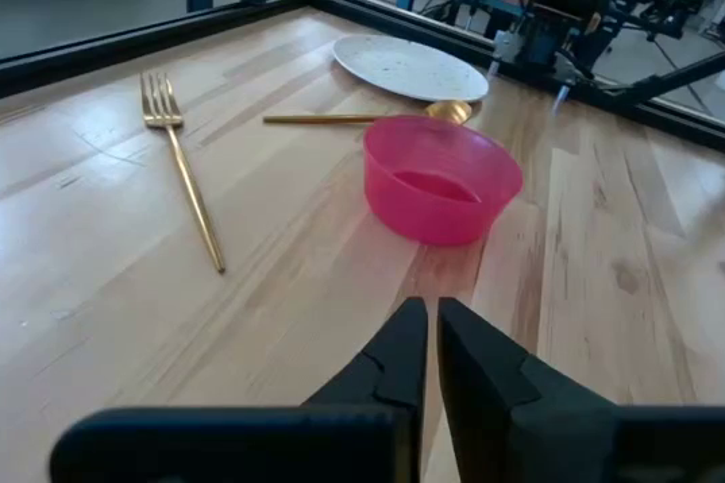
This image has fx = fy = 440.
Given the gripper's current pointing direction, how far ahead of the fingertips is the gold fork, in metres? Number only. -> 0.261
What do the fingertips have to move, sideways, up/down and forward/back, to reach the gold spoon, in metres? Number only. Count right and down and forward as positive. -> 0.037, -0.034, 0.393
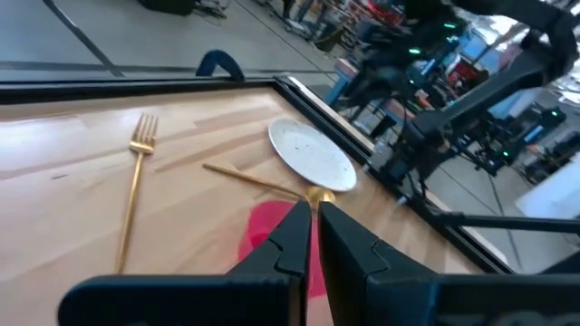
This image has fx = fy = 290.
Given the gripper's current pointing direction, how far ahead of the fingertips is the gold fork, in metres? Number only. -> 0.253
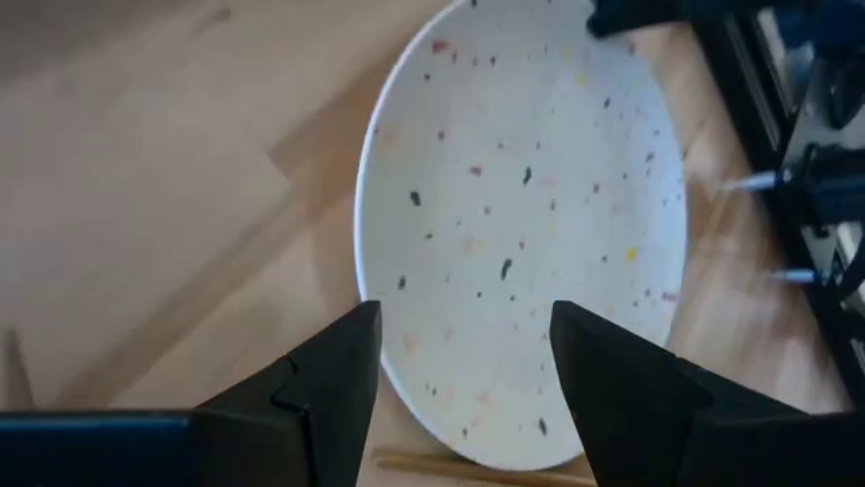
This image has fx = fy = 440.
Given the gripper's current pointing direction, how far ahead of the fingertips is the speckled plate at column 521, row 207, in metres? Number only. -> 0.097
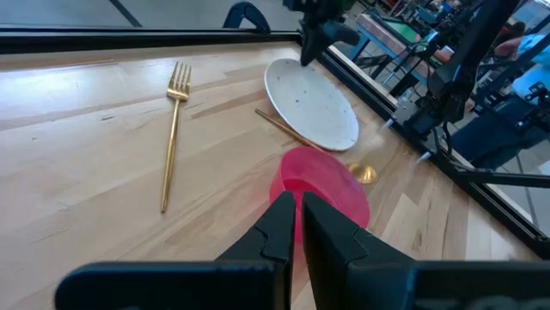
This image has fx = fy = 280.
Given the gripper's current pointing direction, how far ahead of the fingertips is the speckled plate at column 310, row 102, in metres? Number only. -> 0.439
